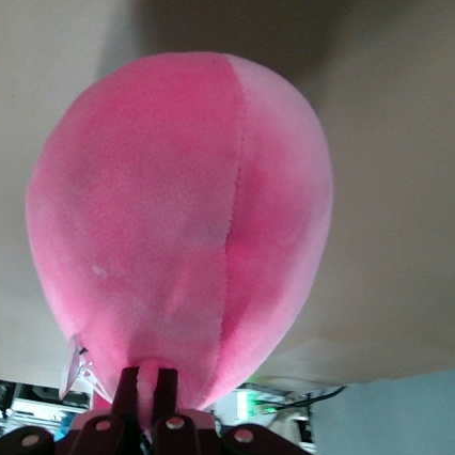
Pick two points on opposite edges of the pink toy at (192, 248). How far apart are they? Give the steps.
Actual span ≈ 19.5 cm
Endpoints: (141, 58), (231, 390)
Span in pixels = sqrt((231 - 141)^2 + (390 - 58)^2) = 344 px
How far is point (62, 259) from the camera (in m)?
0.218
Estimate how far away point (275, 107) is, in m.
0.218
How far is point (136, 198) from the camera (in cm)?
21.6
